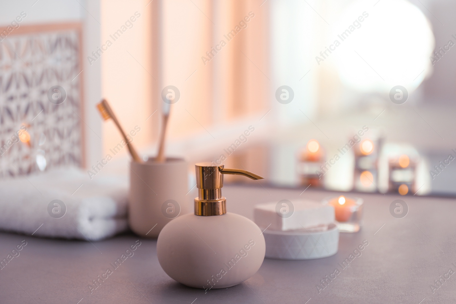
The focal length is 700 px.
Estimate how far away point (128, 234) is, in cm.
97.7
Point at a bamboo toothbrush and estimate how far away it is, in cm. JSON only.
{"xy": [111, 114], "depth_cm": 93.5}
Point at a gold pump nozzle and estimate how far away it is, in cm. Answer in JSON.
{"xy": [214, 188], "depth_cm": 76.8}
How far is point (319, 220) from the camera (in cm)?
88.2
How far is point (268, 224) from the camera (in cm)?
87.8
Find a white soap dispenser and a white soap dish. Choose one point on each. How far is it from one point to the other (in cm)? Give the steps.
White soap dispenser: at (211, 238), depth ≈ 74.9 cm
White soap dish: at (302, 243), depth ≈ 85.5 cm
Offset in the image plane ≈ 10.9 cm
Depth offset = 85.5 − 74.9 = 10.6 cm
Straight-line distance = √(offset in the image plane² + depth offset²) = √(10.9² + 10.6²) = 15.2 cm
